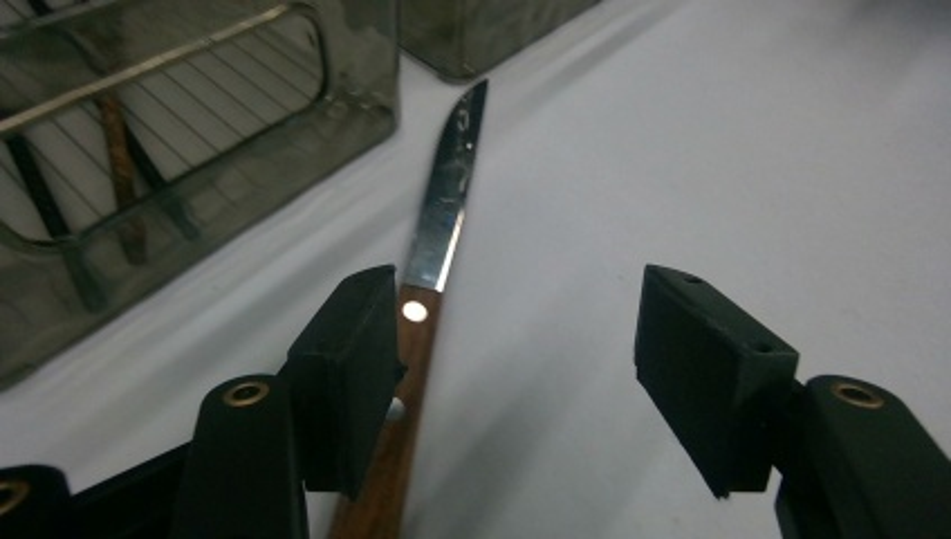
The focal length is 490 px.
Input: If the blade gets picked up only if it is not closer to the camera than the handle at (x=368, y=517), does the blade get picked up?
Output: yes
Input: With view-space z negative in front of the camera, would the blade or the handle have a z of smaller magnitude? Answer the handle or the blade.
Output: the handle
